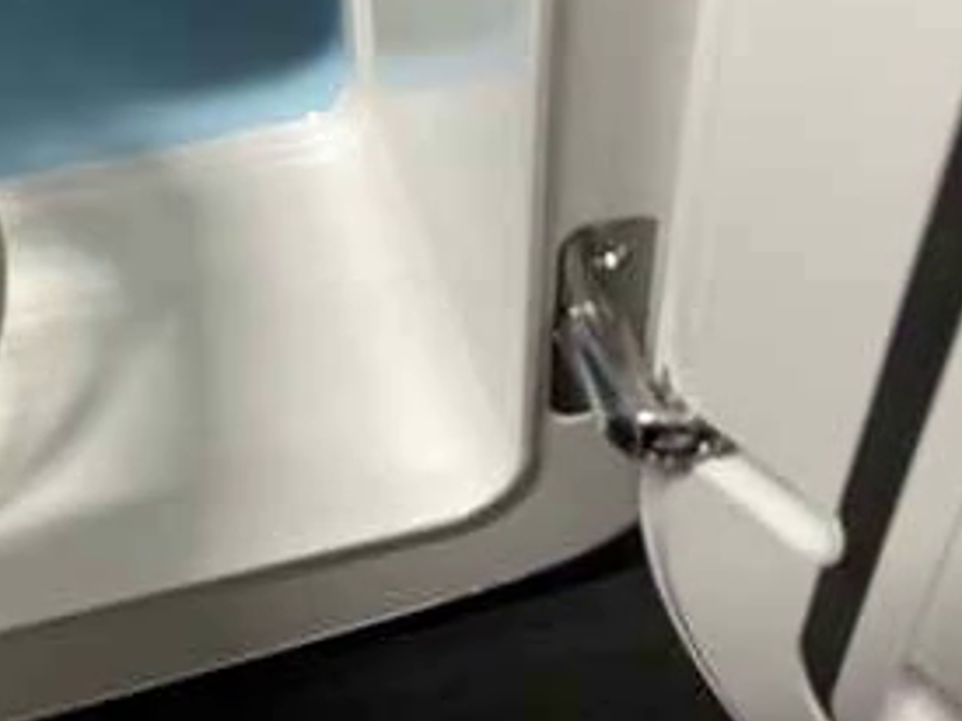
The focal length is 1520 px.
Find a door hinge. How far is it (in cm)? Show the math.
Position in the image: (603, 376)
Edge pixels: (576, 233), (659, 468)
Apparent span = √((659 - 576)² + (468 - 233)²) = 249 px
Real span ≈ 2.9 cm
Depth = focal length × real span / apparent span = 1520 × 2.9 / 249 = 17.7 cm
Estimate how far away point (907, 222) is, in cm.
13.7
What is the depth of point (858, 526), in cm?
16.1
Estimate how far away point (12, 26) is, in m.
0.283
